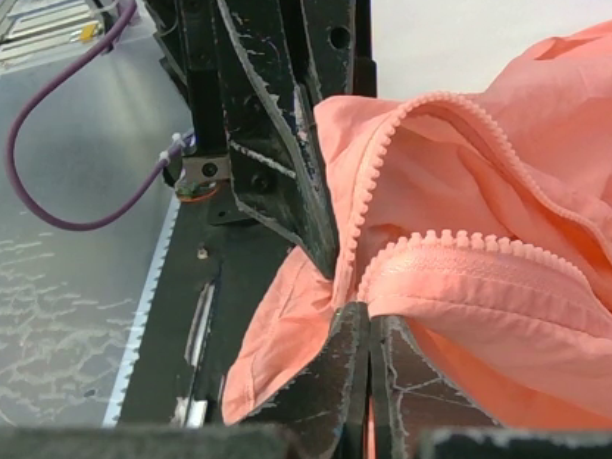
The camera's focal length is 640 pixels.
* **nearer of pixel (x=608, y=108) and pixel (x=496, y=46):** Pixel (x=608, y=108).
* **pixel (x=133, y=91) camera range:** 0.749 metres.
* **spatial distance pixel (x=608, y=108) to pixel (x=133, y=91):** 0.554 metres.
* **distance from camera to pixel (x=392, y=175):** 0.194 metres.
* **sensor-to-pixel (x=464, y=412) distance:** 0.081 metres.
